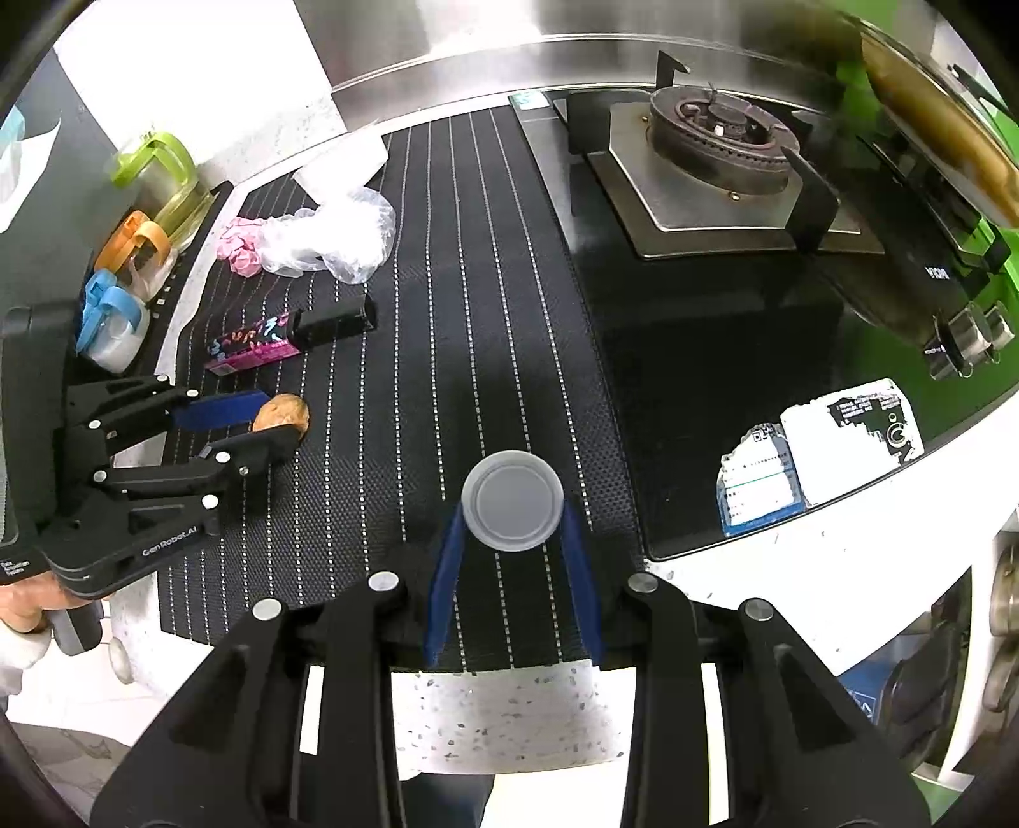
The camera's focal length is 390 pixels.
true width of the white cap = 32 millimetres
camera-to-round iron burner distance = 181 millimetres
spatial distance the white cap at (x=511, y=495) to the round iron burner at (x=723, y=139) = 256 millimetres
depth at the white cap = 124 millimetres
